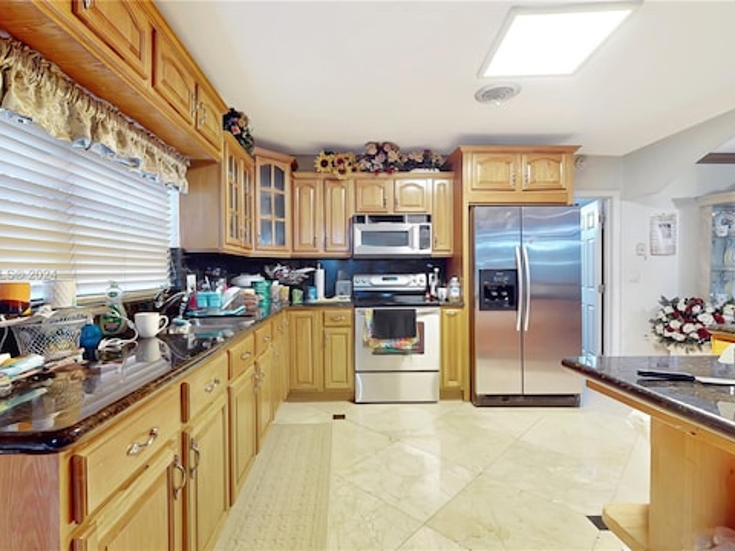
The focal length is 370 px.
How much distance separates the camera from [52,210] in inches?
56.3

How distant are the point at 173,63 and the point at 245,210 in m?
1.32

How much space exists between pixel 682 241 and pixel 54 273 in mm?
4844

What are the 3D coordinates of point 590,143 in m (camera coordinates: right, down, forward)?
(1.94, -1.16, 3.35)

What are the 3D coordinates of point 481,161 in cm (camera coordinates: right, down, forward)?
(97, -98, 322)

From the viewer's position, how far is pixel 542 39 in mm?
1836

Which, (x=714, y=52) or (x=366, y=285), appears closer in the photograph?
(x=714, y=52)

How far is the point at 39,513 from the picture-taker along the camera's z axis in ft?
2.01

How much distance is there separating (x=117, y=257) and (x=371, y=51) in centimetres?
169

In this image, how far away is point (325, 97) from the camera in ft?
7.84

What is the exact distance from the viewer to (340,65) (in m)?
2.02

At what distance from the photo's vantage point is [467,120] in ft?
9.27

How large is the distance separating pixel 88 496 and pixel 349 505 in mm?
1391

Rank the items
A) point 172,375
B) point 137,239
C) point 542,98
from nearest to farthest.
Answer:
1. point 172,375
2. point 137,239
3. point 542,98

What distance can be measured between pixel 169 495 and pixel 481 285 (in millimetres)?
2663

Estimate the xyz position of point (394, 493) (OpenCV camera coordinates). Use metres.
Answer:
(0.13, 1.11, 1.90)

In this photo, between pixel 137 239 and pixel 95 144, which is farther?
pixel 137 239

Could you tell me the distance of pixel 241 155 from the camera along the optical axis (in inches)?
105

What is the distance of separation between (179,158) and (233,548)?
6.71 ft

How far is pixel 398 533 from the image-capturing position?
1618 mm

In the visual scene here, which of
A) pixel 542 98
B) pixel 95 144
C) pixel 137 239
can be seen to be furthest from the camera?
pixel 542 98

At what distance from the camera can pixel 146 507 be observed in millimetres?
908
